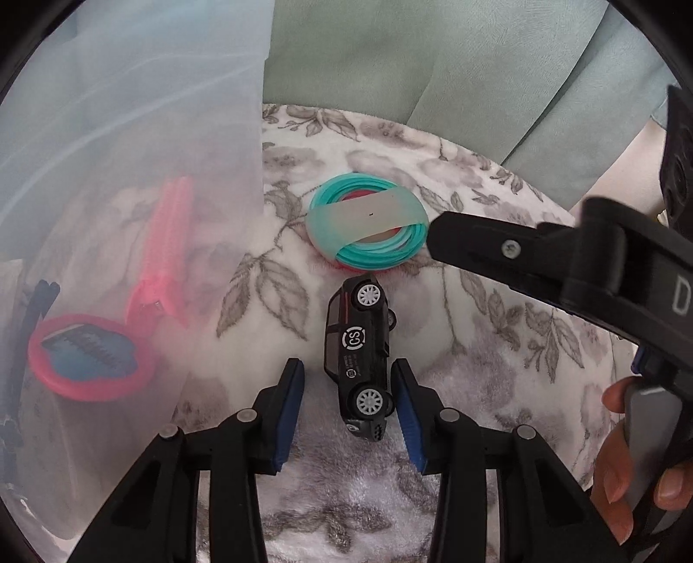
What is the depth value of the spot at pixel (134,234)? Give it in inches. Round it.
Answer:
That's 6 in.
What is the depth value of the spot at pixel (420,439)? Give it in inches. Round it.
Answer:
That's 3 in.
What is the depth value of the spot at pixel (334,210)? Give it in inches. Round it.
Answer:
That's 5 in.
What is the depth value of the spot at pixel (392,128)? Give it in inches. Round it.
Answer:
That's 8 in.
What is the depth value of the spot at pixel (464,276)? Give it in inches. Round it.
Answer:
That's 6 in.
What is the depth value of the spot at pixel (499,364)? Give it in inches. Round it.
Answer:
That's 5 in.
